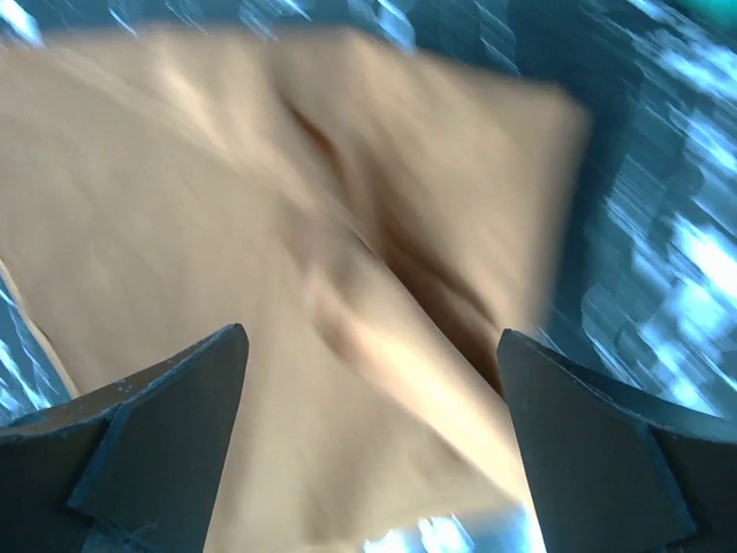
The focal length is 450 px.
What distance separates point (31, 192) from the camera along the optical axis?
268 mm

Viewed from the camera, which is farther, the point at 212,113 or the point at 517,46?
the point at 212,113

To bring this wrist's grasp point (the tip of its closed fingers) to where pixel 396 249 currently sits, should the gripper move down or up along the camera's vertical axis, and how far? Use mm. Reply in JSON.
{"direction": "up", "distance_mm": 35}

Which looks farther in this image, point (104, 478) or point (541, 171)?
point (541, 171)

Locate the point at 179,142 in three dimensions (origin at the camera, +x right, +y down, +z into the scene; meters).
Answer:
(-0.102, -0.073, 0.235)

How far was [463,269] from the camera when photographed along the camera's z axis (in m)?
0.219

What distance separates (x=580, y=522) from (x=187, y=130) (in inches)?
9.27

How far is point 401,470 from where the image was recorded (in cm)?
26.2

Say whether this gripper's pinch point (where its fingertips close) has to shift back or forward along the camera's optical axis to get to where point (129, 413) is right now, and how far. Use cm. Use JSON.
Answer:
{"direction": "back", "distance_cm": 6.7}

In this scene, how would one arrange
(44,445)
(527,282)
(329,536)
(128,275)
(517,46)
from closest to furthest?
(44,445)
(517,46)
(527,282)
(128,275)
(329,536)

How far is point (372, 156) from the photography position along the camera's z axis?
0.702ft

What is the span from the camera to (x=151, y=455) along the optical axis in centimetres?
8.9

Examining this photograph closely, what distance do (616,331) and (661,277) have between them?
3.1 centimetres

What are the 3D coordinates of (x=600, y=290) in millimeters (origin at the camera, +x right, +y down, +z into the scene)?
(105, 4, 207)

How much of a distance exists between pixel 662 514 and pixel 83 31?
0.987ft

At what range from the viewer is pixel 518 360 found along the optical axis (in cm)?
12.8

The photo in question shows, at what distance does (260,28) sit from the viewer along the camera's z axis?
0.686 ft

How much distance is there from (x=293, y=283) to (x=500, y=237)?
0.361ft

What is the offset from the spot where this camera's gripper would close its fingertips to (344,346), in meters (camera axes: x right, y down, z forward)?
(-0.013, 0.016, 0.095)

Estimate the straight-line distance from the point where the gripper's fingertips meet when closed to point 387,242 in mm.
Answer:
85

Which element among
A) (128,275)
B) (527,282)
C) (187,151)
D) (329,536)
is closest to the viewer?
(527,282)

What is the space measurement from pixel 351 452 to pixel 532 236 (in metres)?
0.160

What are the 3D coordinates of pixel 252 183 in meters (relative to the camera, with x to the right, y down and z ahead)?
(-0.062, -0.050, 0.232)

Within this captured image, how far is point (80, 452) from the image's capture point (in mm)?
68

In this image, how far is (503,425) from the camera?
22.1 centimetres

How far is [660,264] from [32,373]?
0.390 m

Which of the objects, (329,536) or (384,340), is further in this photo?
(329,536)
